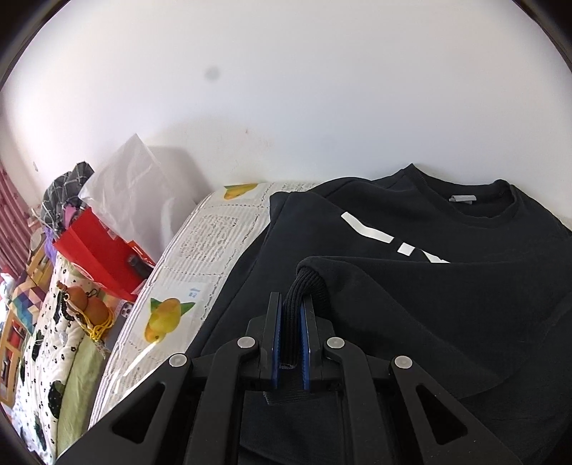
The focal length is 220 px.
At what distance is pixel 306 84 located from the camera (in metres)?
0.248

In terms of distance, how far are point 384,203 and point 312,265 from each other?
162 mm

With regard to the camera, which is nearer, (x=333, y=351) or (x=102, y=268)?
(x=333, y=351)

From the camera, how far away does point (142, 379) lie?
0.167 metres

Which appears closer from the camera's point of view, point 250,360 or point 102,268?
point 250,360

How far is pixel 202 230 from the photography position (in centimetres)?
30.4

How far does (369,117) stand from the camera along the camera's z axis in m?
0.257

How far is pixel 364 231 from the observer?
209 millimetres

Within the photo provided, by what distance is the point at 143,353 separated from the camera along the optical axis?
18.9 cm

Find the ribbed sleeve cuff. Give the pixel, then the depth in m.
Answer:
(304, 290), 0.109 m

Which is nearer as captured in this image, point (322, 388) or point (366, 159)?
point (322, 388)

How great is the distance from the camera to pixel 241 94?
279 mm

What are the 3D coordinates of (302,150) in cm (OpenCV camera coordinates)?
(2.0, -14.5, 32.7)

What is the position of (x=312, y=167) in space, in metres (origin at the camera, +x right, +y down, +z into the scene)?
(0.038, -0.121, 0.345)

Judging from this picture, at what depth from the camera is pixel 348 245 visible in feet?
0.645

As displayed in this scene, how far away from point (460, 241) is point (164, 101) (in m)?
0.513

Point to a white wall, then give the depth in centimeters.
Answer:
(286, 89), 26.0 centimeters

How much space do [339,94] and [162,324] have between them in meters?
0.363

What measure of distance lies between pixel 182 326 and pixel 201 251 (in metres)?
0.104
